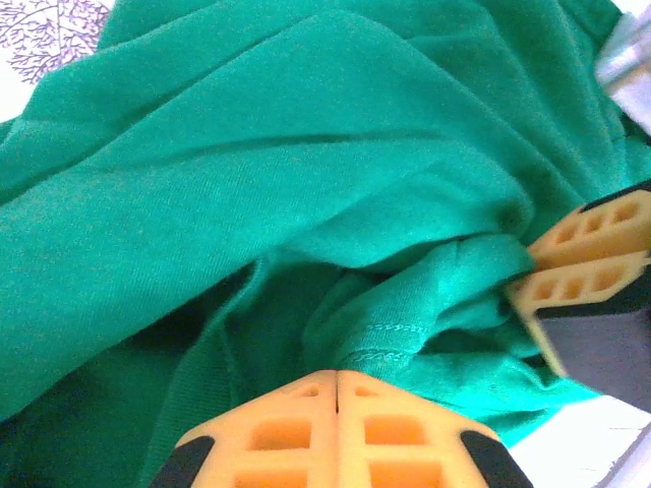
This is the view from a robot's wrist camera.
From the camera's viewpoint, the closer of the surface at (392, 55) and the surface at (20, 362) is the surface at (20, 362).
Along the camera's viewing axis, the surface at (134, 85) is thirteen centimetres out.
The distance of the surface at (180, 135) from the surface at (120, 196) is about three centimetres.
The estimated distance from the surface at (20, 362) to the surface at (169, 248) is four centimetres.
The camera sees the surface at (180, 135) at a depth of twelve centimetres.
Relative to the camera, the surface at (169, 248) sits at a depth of eleven centimetres.
